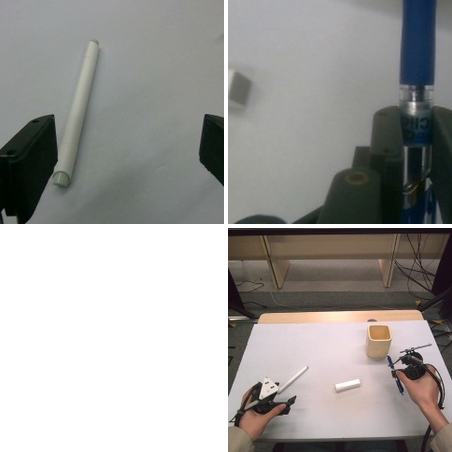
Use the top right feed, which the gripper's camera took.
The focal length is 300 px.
What is the depth value of the blue pen located at [419, 29]?
Answer:
0.090m
What is the depth value of point [415, 128]?
Answer:
0.092m
What is the depth value of point [289, 117]?
Answer:
0.190m
What is the depth value of point [377, 162]?
Answer:
0.073m
